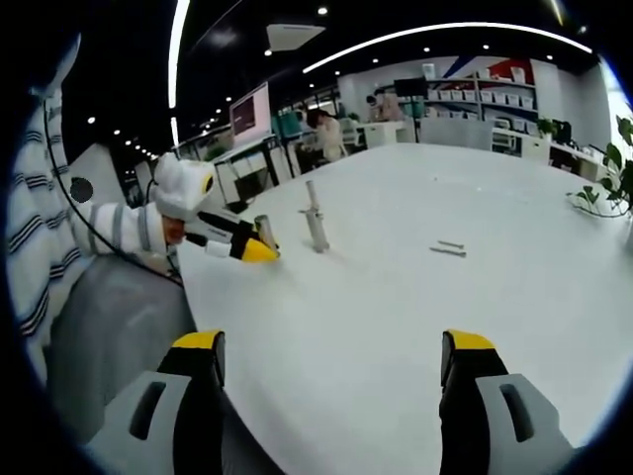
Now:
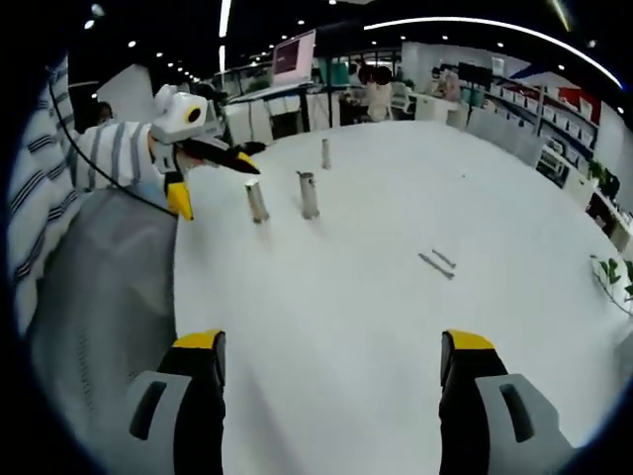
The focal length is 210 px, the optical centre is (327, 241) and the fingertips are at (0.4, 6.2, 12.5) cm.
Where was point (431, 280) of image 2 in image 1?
[449, 264]
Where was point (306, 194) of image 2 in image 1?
[314, 229]
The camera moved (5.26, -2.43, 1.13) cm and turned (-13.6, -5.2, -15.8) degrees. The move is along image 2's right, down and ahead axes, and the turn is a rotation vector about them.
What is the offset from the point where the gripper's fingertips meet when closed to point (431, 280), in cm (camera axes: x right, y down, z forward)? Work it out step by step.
Same point in image 1: (449, 264)
Lens distortion: too large to triangulate
Depth ~ 21.1 cm
Right of the camera ~ 11.7 cm
Down from the camera ~ 4.4 cm
Offset = (right, down, depth) - fingertips = (11.7, 4.4, 21.1) - (0.4, 6.2, 12.5) = (11.3, -1.8, 8.6) cm
Is that point where the fingertips would close? no
